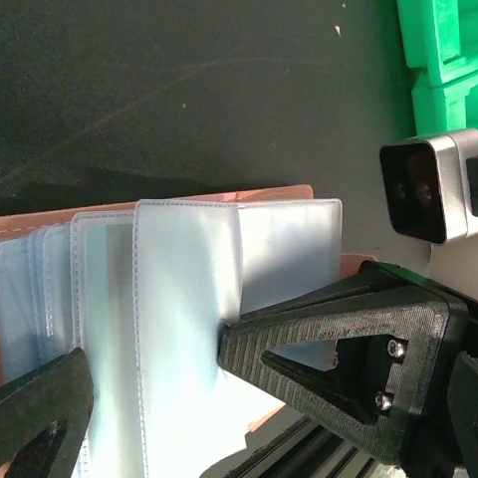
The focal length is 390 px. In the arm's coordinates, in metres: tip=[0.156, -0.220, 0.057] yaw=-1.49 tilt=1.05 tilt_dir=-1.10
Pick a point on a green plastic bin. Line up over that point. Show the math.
Green plastic bin: pixel (452, 37)
Going straight down, the gripper lands at: (168, 346)
Error right in the image ≈ 0.253 m
Error up in the image ≈ 0.164 m
Image right, in the arm's axes = (cos(yaw), sin(yaw)) = (cos(-1.49), sin(-1.49)) = (0.081, -0.997)
Image up, in the arm's axes = (-sin(yaw), cos(yaw)) = (0.997, 0.081)
Move = error right · image right + error up · image up = 0.253 · (0.081, -0.997) + 0.164 · (0.997, 0.081) = (0.184, -0.239) m
New position = tip + move = (0.156, -0.220) + (0.184, -0.239) = (0.340, -0.459) m
Length of the move = √(0.184² + (-0.239)²) = 0.302 m
Lined up to begin with (within 0.02 m)? 0.302 ≥ 0.02, so no
